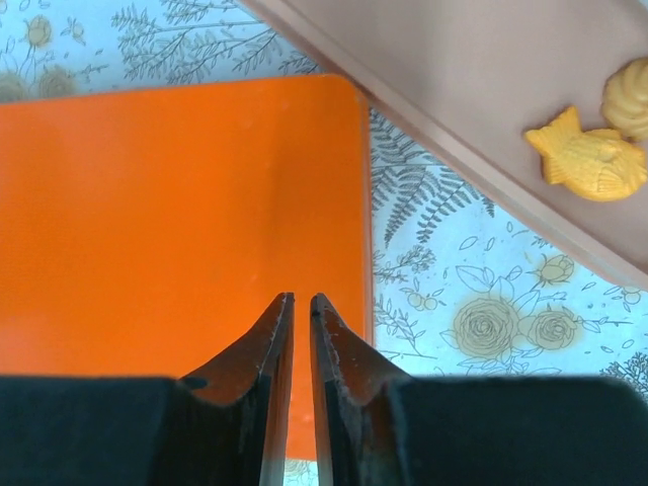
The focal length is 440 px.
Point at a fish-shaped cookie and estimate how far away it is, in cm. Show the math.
Position in the image: (594, 162)
Edge pixels: (535, 129), (638, 188)
Span in the image = √((638 - 535)² + (188 - 129)²) = 119 px
Real span ≈ 5.9 cm
Distance = focal length × real span / span in the image = 440 × 5.9 / 119 = 21.8 cm
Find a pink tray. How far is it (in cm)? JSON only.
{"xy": [470, 68], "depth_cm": 24.0}
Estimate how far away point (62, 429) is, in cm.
3.1
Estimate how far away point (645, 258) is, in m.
0.243
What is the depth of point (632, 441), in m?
0.030
